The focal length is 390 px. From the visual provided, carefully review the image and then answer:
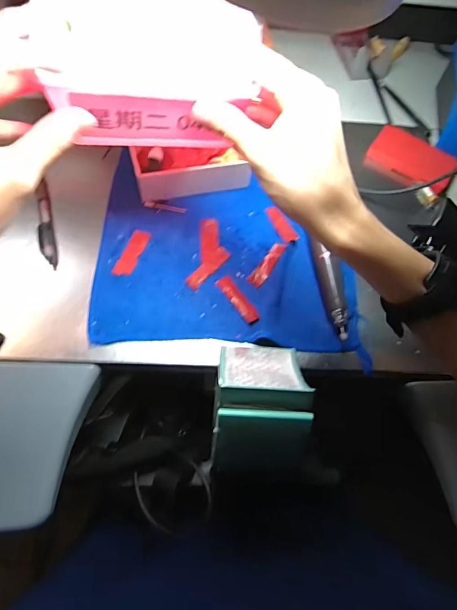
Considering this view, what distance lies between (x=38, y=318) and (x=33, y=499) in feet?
1.664

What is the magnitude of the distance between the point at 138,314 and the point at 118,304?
0.024 meters

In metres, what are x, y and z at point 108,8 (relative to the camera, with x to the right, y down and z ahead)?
(-0.091, -0.223, 0.294)

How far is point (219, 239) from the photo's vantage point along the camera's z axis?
17.35 inches

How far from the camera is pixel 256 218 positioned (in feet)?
1.501

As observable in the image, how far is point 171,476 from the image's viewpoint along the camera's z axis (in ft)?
1.397

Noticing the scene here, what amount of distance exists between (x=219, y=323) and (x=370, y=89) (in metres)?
0.449

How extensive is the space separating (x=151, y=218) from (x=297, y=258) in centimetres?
17.1

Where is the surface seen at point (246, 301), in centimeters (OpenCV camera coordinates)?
(1.9, -0.4, 41.0)

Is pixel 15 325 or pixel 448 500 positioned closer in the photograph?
pixel 448 500

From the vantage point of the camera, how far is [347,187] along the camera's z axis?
0.872 feet

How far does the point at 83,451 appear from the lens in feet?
1.381

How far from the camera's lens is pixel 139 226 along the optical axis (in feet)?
1.442

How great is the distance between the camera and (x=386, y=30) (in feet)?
2.046

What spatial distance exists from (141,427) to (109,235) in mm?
220

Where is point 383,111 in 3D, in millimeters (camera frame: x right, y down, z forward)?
(225, -280, 567)

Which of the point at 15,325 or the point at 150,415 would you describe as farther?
the point at 15,325

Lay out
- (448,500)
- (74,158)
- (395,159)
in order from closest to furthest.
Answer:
(448,500), (395,159), (74,158)

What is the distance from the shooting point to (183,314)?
1.318 ft

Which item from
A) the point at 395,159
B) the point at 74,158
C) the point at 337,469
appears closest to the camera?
the point at 337,469

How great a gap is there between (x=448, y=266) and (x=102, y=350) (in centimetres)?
52.4

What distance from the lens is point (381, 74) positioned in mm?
602

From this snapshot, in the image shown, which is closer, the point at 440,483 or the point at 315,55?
the point at 440,483
